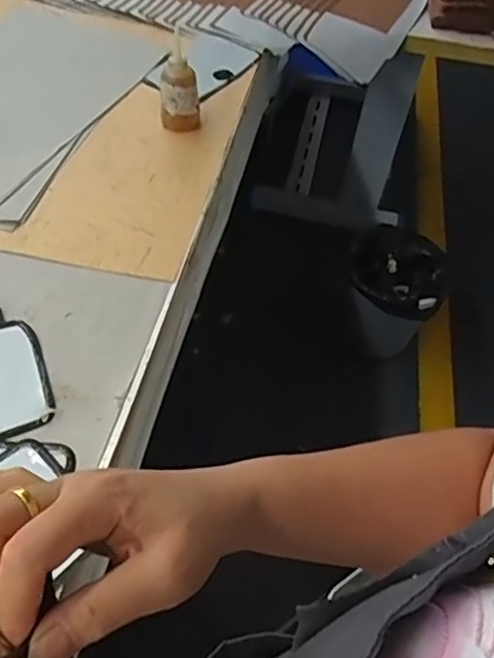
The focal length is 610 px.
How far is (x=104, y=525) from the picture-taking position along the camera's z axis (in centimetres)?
23.3

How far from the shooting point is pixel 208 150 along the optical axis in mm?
956

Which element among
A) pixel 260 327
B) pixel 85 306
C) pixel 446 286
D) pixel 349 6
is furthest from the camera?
pixel 260 327

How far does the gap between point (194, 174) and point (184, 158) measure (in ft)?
0.159

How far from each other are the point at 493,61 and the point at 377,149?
424mm

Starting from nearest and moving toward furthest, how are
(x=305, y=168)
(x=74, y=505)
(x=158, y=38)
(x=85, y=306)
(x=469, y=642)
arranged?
(x=469, y=642)
(x=74, y=505)
(x=85, y=306)
(x=158, y=38)
(x=305, y=168)

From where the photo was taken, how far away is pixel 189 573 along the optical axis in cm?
24.0

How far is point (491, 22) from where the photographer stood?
122.4 cm

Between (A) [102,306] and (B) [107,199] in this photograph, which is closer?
(A) [102,306]

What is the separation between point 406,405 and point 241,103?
3.125ft

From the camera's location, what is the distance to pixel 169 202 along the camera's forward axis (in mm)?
887

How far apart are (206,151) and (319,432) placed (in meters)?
0.900

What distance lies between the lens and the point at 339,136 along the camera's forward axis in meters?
1.654

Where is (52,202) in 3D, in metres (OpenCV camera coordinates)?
(-0.278, -0.181, 0.855)

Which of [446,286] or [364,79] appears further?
[446,286]

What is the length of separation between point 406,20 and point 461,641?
1.396 m

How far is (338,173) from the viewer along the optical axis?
174.4cm

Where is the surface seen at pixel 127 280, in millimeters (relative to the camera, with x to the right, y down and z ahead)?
(-156, -63, 787)

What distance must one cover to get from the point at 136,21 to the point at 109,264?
24.83 inches

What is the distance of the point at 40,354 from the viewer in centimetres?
70.8

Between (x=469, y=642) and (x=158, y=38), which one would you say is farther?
(x=158, y=38)

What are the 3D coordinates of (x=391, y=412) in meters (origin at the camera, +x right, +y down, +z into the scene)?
(0.384, 0.221, 1.658)

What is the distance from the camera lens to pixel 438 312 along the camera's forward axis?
1.579 metres
